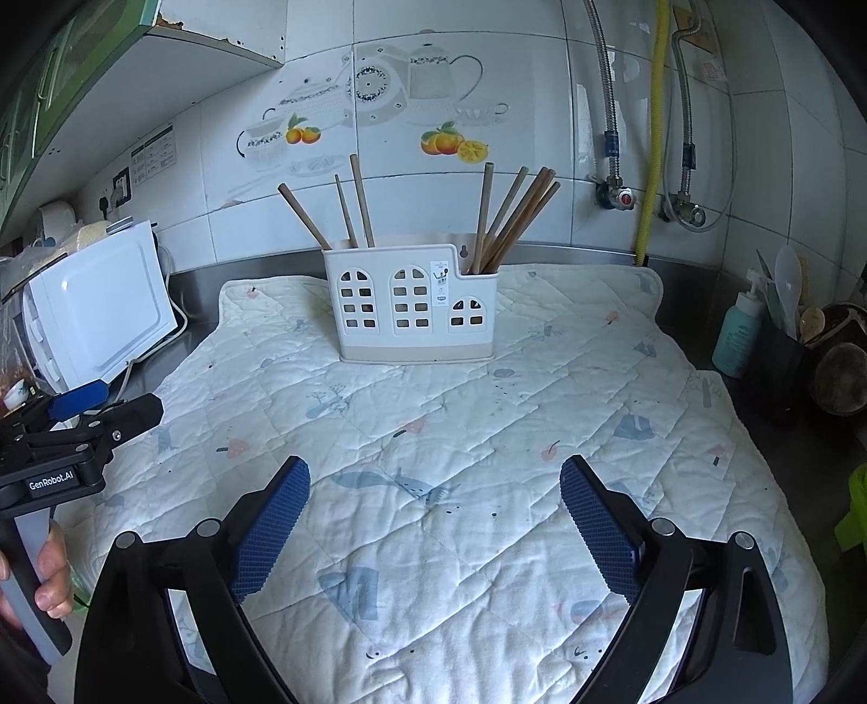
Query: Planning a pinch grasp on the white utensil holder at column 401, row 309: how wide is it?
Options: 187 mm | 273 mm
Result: 187 mm
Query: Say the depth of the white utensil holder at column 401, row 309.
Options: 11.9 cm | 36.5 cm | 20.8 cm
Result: 36.5 cm
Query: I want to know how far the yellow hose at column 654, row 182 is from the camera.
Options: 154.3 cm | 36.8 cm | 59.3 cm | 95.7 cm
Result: 36.8 cm
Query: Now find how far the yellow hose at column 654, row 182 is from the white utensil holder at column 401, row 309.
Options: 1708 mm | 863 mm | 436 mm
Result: 436 mm
